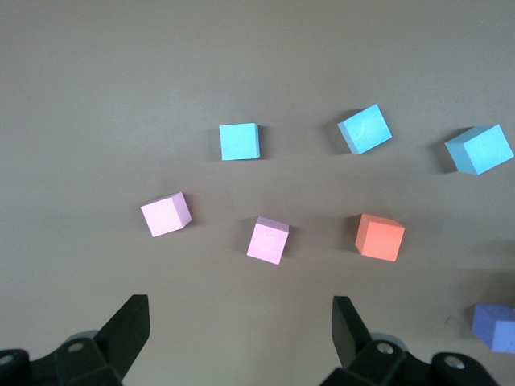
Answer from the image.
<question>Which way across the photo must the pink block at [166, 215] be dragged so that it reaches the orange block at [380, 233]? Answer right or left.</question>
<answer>right</answer>
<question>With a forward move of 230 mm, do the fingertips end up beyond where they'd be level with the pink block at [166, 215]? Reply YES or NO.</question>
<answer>NO</answer>
